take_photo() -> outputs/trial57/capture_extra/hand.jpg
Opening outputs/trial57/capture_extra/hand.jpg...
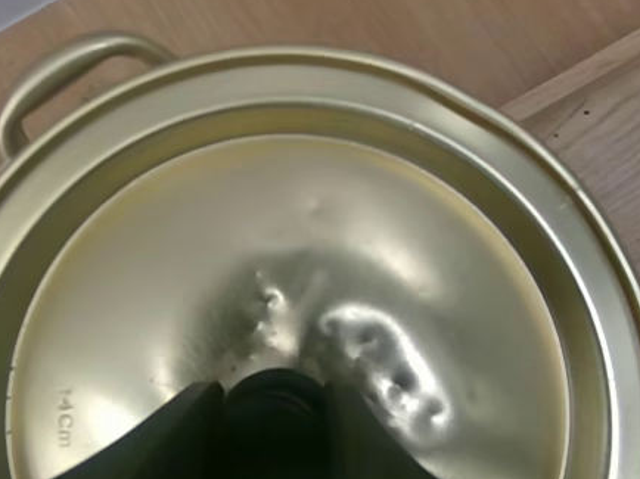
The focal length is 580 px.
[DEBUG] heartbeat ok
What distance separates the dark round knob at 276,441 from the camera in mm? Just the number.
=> 111
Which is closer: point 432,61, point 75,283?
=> point 75,283
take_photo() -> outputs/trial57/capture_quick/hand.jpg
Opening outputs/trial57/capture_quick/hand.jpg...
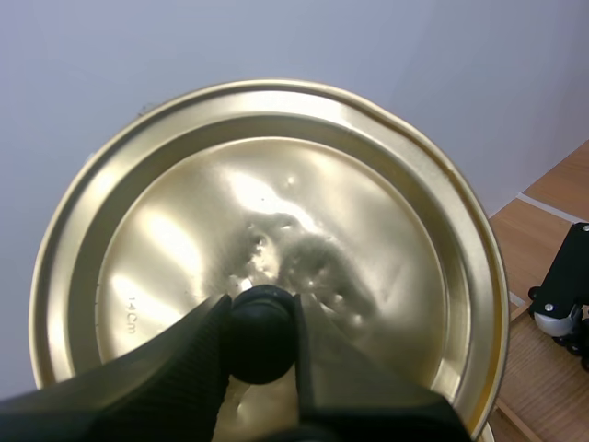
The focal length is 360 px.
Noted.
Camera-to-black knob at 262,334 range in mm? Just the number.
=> 114
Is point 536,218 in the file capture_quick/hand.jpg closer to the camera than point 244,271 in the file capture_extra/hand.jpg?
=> no
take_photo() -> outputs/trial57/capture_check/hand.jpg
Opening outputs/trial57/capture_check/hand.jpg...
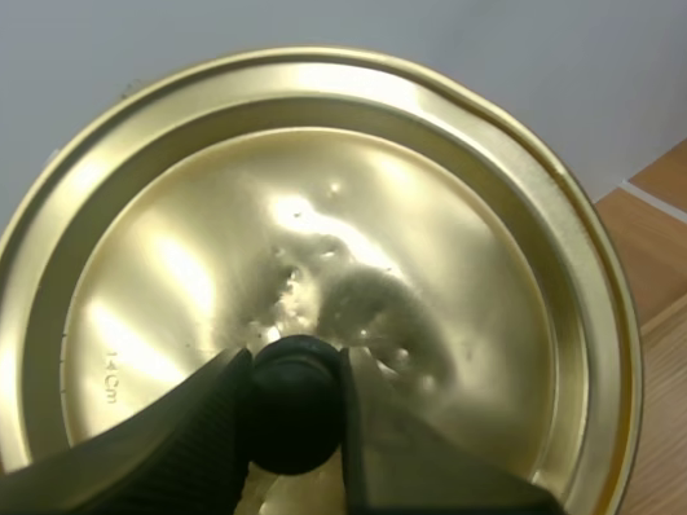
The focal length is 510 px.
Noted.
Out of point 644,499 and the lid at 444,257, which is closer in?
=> lid at 444,257
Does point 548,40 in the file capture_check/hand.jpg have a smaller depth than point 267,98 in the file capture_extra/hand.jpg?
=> no
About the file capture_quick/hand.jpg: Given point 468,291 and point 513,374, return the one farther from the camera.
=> point 513,374
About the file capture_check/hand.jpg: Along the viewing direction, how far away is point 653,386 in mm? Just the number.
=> 433
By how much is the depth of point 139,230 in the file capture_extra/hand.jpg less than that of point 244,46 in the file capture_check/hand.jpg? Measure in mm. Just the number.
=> 149
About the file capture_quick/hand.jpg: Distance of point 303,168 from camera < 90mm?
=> no
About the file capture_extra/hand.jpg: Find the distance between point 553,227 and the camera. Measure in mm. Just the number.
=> 135
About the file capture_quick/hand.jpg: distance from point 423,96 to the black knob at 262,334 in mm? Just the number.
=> 402
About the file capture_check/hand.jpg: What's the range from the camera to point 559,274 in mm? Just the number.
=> 132
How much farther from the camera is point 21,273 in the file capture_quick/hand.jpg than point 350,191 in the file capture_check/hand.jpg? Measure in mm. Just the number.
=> 176
